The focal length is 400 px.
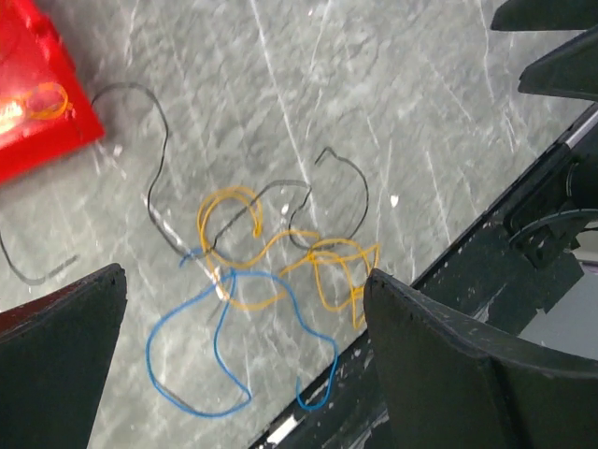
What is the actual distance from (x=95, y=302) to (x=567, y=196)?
1.532ft

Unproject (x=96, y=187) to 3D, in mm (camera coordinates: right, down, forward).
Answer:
(-154, -28, 294)

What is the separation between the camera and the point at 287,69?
34.6cm

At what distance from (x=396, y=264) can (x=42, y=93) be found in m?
0.33

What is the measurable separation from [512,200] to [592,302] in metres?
0.15

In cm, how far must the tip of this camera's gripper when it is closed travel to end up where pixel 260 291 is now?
19.7

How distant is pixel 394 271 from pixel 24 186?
0.32 m

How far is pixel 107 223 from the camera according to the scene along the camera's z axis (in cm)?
29.7

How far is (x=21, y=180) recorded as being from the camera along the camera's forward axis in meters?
0.28

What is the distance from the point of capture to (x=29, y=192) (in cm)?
27.8

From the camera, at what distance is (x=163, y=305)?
0.31 meters

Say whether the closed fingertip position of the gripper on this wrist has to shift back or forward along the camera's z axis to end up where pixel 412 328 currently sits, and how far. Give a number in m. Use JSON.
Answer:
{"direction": "back", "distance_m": 0.044}

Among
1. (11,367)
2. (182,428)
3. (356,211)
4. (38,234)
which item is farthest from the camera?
(356,211)

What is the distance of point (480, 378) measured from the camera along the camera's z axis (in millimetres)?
73

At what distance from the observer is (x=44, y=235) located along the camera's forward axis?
11.10 inches

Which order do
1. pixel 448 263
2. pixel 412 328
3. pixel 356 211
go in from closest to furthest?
pixel 412 328, pixel 356 211, pixel 448 263

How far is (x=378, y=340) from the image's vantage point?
0.13m

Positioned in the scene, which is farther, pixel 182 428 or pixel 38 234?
pixel 182 428

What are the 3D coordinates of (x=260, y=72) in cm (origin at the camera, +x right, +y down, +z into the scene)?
(-3.3, -12.7, 33.7)

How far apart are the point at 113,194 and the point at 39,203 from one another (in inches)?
2.07

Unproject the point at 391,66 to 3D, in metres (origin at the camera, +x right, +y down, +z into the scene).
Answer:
(0.084, -0.145, 0.380)

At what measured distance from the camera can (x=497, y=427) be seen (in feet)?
0.22

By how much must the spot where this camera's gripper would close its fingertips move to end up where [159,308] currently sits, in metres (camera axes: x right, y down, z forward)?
(-0.091, 0.048, 0.164)

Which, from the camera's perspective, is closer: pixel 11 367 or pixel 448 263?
pixel 11 367

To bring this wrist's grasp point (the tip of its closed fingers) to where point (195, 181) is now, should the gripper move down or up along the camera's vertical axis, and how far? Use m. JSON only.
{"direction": "up", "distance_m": 0.053}

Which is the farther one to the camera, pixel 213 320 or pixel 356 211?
pixel 356 211

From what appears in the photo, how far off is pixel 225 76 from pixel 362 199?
0.524 feet
